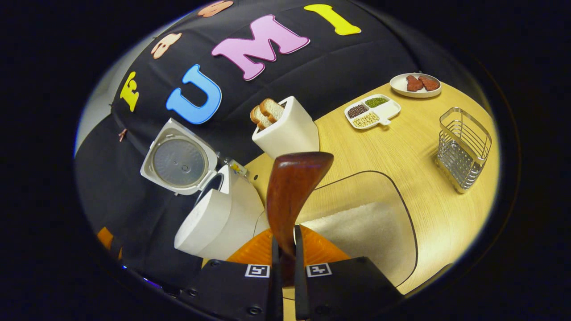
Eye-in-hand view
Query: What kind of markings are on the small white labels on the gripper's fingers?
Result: Black-and-white square tag patterns
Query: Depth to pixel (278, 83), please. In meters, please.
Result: ~0.501 meters.
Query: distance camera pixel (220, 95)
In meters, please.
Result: ~0.528 meters.
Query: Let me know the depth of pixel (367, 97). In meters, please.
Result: ~0.372 meters.
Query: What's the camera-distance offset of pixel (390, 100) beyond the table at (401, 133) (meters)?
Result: ~0.061 meters.
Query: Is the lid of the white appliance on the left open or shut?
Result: Open
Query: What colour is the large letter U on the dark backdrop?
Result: Blue
